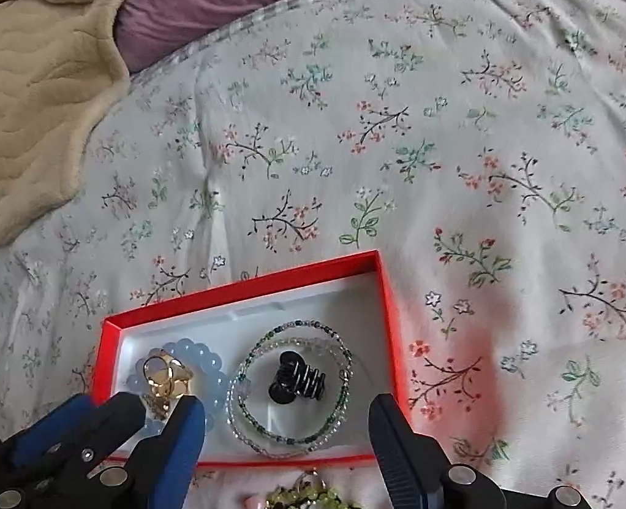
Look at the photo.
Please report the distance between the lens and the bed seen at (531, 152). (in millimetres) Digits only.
222
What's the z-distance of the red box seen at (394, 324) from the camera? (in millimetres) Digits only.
158
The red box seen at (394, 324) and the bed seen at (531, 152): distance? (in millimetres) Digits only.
167
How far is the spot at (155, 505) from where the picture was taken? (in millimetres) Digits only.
61
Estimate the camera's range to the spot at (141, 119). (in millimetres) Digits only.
385
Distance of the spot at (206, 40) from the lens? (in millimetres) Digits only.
429
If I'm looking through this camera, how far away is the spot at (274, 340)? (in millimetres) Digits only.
190
